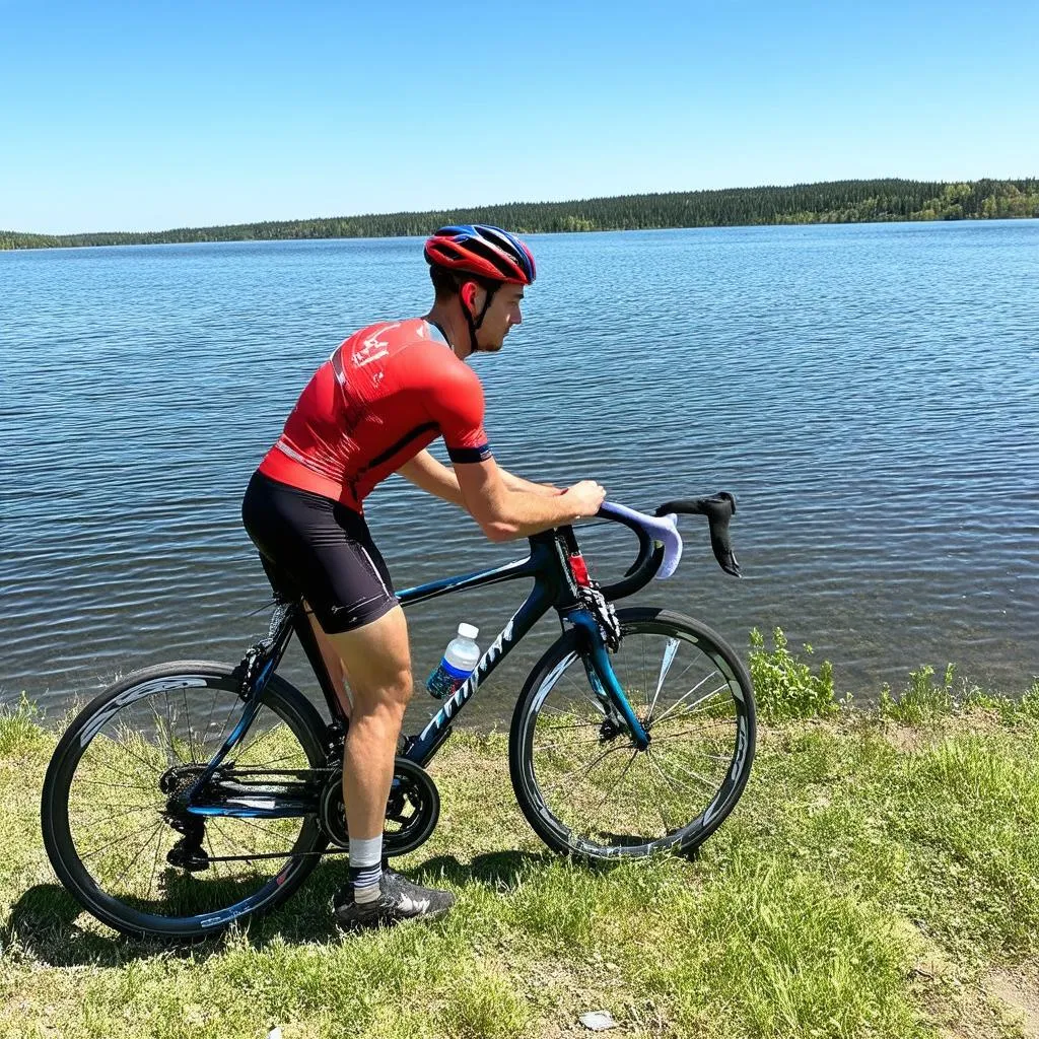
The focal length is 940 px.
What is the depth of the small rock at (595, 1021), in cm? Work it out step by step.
Opposite edges: (580, 1023), (613, 1018)
Physical span ≈ 11.7 cm
Apparent span = √((613 − 580)² + (1023 − 1018)²) = 33 px
Distance from the camera = focal length × physical span ÷ apparent span = 940 × 11.7 ÷ 33 = 333.3 cm
